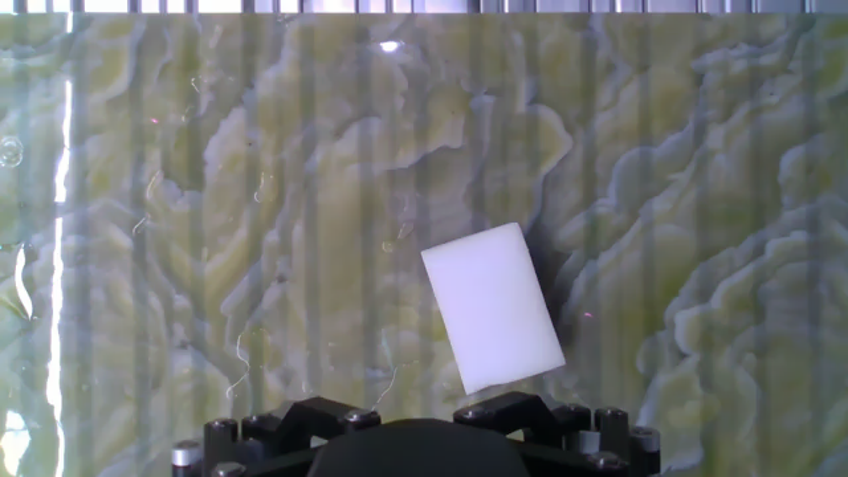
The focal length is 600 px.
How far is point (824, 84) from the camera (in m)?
0.43
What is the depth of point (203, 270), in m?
0.42
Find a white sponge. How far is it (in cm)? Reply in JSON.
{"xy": [501, 335], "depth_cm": 39.6}
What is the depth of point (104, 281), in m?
0.42
